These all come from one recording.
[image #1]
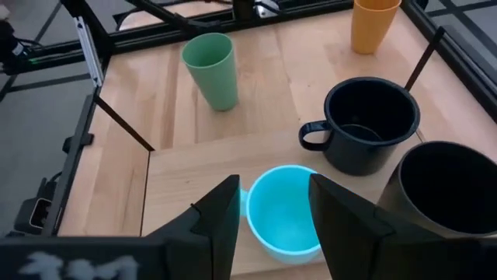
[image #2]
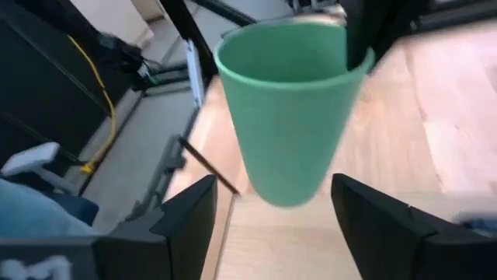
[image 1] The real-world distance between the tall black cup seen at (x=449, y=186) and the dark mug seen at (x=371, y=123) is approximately 14 cm.
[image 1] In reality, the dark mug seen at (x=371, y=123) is 9 cm wide.
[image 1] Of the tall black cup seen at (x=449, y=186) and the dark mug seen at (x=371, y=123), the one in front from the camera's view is the tall black cup.
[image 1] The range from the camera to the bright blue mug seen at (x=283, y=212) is 30 cm.
